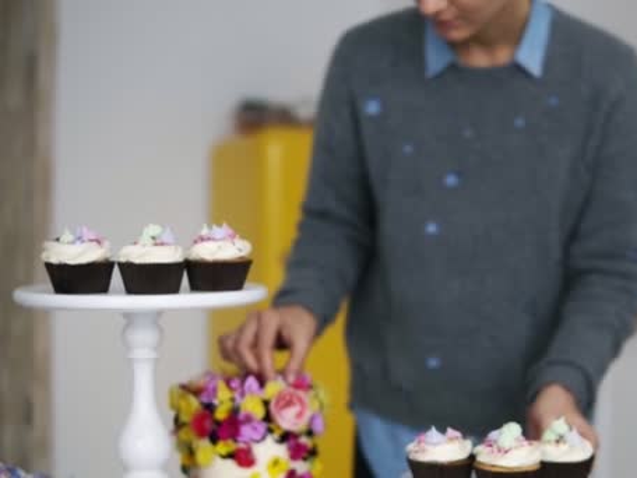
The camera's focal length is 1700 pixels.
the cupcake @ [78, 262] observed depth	1.80 m
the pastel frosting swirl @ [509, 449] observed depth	1.66 m
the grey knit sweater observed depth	2.18 m
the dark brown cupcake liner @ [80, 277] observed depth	1.79 m
